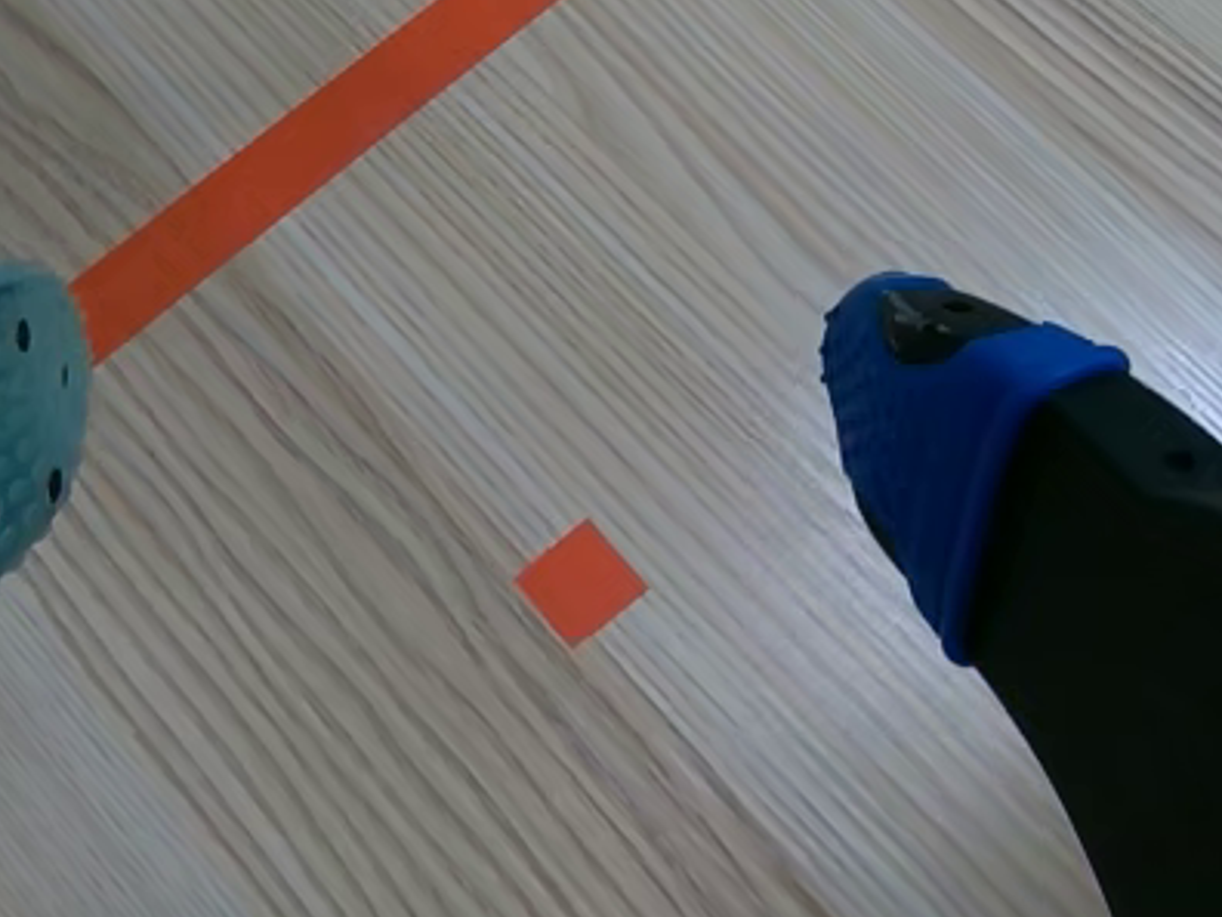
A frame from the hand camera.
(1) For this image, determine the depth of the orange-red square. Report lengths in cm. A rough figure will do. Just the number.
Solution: 25
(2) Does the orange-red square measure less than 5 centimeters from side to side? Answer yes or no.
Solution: Yes.
